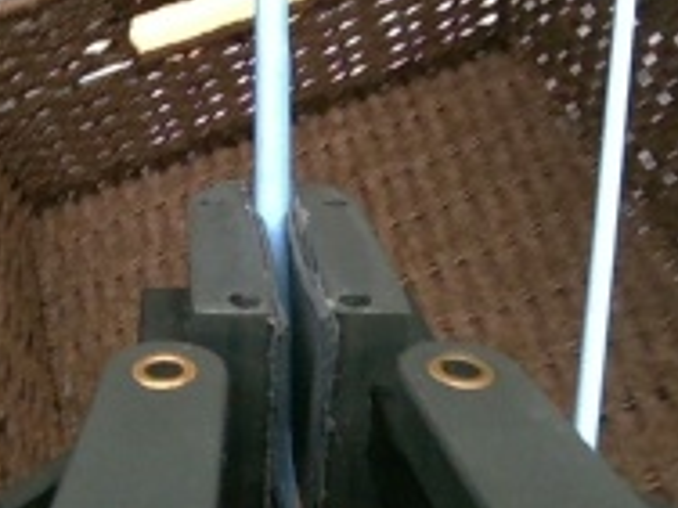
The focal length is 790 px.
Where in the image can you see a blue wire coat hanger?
(265,95)

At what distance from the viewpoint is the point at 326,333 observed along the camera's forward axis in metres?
0.080

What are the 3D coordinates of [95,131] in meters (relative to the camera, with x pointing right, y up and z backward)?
(-0.115, 0.058, -0.355)

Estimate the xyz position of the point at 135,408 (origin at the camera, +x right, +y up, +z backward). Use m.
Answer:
(-0.017, -0.013, -0.066)

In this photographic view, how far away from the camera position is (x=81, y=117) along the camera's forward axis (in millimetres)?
344

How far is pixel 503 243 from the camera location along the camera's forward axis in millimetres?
348

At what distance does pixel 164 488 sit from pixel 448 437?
0.92 inches

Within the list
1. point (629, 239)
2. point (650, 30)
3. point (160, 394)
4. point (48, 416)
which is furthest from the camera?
point (629, 239)

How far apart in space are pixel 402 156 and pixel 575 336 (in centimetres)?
10.9

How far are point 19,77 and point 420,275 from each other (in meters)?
0.190

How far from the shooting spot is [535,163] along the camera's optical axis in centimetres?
36.6

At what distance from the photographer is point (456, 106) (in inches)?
15.21

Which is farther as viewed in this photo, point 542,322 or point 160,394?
point 542,322

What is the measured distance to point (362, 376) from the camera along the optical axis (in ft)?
0.269

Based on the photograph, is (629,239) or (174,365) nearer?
(174,365)

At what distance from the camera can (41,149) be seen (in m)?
0.351

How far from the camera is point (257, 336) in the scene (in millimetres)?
80

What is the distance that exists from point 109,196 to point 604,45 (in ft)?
0.745
